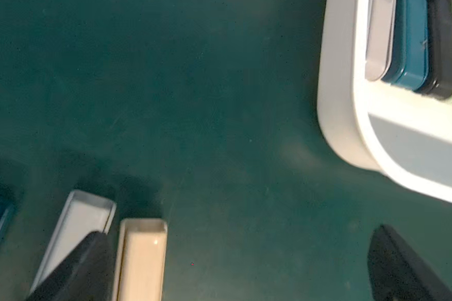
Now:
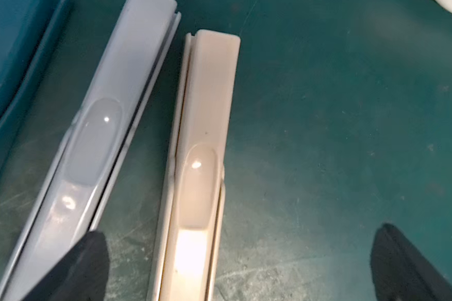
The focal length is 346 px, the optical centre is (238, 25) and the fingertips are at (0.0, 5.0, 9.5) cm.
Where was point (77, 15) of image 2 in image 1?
[20, 215]
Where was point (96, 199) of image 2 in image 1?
out of view
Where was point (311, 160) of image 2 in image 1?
out of view
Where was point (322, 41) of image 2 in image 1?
[245, 201]
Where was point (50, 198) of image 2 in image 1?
out of view
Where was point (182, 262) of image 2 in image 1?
out of view
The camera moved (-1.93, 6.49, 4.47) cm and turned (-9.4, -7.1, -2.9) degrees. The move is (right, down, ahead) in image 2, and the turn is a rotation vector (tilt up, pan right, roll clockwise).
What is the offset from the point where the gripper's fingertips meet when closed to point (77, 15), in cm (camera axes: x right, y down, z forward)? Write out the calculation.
In image 1: (20, 215)
Lens distortion: small, but non-square pixels can throw off triangulation
Depth ~ 17.4 cm
Right of the camera = (x - centre x) * depth / focal length = (77 - 238) * 17.4 / 346 = -8.1 cm
Down from the camera = (y - centre y) * depth / focal length = (15 - 25) * 17.4 / 346 = -0.5 cm
From the fingertips = (right, down, depth) - fingertips = (-8.1, -0.5, 17.4) - (0.0, 5.0, 9.5) = (-8.1, -5.5, 7.9) cm
If I closed now, would that point be between the fingertips? no
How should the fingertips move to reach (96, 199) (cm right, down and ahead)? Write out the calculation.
In image 1: out of view, so can't triangulate
Depth ~ 14.4 cm
Right of the camera ~ -5.9 cm
Down from the camera ~ 6.8 cm
From the fingertips = (right, down, depth) - fingertips = (-5.9, 6.8, 14.4) - (0.0, 5.0, 9.5) = (-5.9, 1.8, 4.9) cm
If I closed now, would that point be between the fingertips? no
